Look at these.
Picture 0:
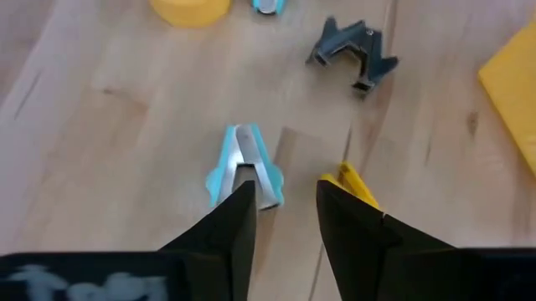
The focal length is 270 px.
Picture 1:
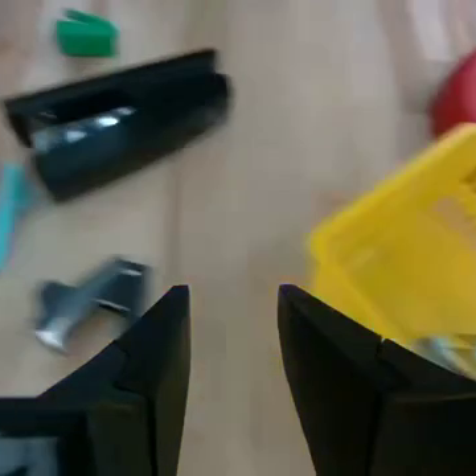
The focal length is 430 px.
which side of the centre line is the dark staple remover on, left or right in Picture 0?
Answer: right
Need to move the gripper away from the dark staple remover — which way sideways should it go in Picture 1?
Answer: right
